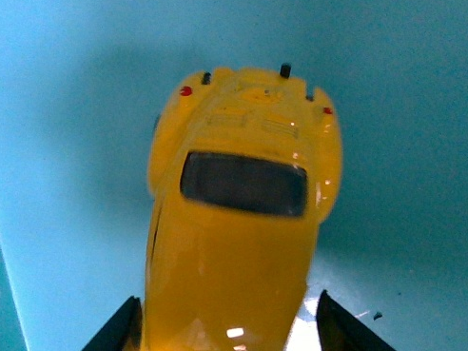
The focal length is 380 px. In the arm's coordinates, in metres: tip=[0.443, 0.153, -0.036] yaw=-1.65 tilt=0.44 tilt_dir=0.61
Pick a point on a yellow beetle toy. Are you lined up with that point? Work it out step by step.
Yellow beetle toy: at (236, 263)
Where the gripper would land: (221, 299)
Gap right in the image: about 0.006 m
Gap up in the image: about 0.017 m
Image right, in the arm's axes = (cos(yaw), sin(yaw)) = (cos(-1.65), sin(-1.65)) = (-0.079, -0.997)
Image up, in the arm's axes = (-sin(yaw), cos(yaw)) = (0.997, -0.079)
Move = gap right * image right + gap up * image up = 0.006 * (-0.079, -0.997) + 0.017 * (0.997, -0.079) = (0.016, -0.007) m
Goal = tip + move = (0.443, 0.153) + (0.016, -0.007) = (0.459, 0.146) m
Length of the move = sqrt(0.016^2 + (-0.007)^2) = 0.017 m
Lined up (within 0.02 m)? 0.017 < 0.02, so yes
